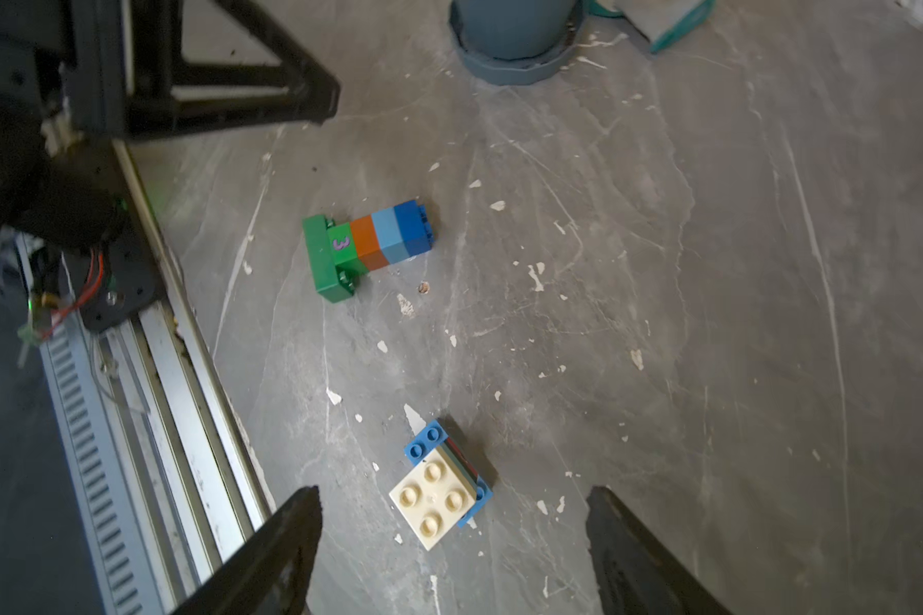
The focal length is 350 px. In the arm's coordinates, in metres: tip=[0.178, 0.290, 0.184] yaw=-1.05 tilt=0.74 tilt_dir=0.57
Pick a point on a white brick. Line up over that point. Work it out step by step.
White brick: at (434, 498)
Going straight down, the gripper lands at: (456, 464)
Error right in the image ≈ -0.011 m
Error up in the image ≈ -0.015 m
Image right, in the arm's axes = (cos(yaw), sin(yaw)) = (cos(-1.05), sin(-1.05)) = (0.498, -0.867)
Image up, in the arm's axes = (-sin(yaw), cos(yaw)) = (0.867, 0.498)
Move = error right × image right + error up × image up = -0.011 × (0.498, -0.867) + (-0.015) × (0.867, 0.498) = (-0.018, 0.002) m
Goal = tip + move = (0.178, 0.290) + (-0.018, 0.002) = (0.160, 0.292) m
Length of the move = √((-0.018)² + 0.002²) = 0.018 m
Lined up before the move (within 0.02 m)? 0.018 < 0.02, so yes
